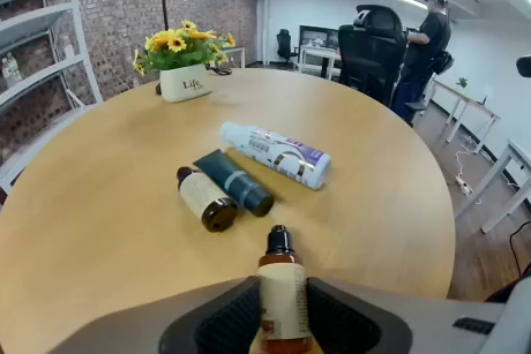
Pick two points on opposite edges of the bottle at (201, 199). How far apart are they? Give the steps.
Actual size ~ 2.9 cm
Opposite edges: (191, 210), (216, 185)
Apparent size = sqrt((216 - 191)**2 + (210 - 185)**2) = 35 px
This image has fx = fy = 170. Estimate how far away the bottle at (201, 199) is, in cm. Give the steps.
Distance from the camera = focal length * actual size / apparent size = 170 * 2.9 / 35 = 14.1 cm
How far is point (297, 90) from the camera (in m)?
0.45
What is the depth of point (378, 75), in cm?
82.9
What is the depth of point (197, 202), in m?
0.13
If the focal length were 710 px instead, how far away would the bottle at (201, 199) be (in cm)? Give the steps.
Distance from the camera = focal length * actual size / apparent size = 710 * 2.9 / 35 = 58.8 cm
